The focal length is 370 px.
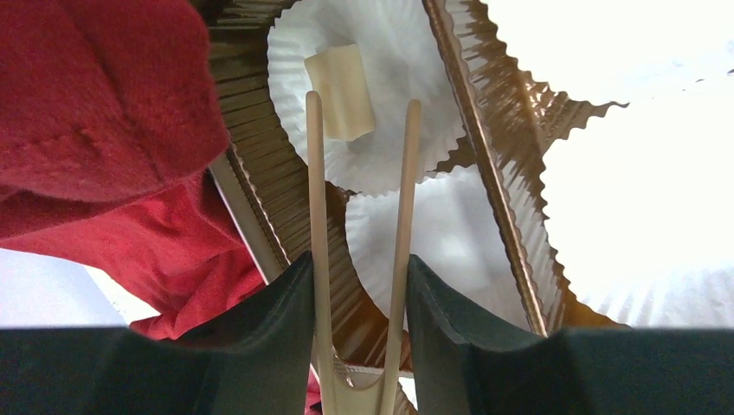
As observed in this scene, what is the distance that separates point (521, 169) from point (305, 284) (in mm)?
75

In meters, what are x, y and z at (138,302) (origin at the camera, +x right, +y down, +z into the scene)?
(-0.255, 0.100, 0.409)

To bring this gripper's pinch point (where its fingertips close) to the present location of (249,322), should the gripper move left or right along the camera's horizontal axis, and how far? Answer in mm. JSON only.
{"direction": "left", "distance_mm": 23}

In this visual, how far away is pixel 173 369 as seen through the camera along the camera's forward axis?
1.67 inches

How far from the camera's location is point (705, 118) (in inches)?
3.77

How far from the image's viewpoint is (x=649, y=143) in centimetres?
10.3

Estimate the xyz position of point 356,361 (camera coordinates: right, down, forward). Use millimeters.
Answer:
(-6, 69, 171)

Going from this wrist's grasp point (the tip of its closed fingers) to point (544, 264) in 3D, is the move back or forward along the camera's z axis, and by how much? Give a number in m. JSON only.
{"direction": "back", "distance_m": 0.029}

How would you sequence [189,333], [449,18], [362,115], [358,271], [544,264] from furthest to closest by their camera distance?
[358,271] → [362,115] → [544,264] → [449,18] → [189,333]

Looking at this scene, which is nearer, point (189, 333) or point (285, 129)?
point (189, 333)

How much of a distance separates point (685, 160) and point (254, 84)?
15.2 centimetres

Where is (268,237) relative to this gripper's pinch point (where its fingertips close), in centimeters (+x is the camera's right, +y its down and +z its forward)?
(-4.1, -0.8, 0.9)

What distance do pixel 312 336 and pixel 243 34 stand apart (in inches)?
4.64

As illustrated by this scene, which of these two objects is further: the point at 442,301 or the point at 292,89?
the point at 292,89

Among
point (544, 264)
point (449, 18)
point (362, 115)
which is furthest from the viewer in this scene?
point (362, 115)

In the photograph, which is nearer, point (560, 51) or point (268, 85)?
point (560, 51)

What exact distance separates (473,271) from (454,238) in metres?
0.02

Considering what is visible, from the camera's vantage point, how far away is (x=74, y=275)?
0.47 m

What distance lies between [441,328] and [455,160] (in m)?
0.08

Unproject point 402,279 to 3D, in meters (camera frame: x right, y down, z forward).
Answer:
(0.012, 0.024, 0.133)

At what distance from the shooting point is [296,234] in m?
0.17

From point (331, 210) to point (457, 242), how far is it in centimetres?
6.2

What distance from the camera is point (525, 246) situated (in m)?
0.11

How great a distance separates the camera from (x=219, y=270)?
0.25 meters

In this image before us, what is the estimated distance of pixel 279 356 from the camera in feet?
0.26

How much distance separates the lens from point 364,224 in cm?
17.8

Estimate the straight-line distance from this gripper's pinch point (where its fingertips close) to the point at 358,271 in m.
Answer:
0.04
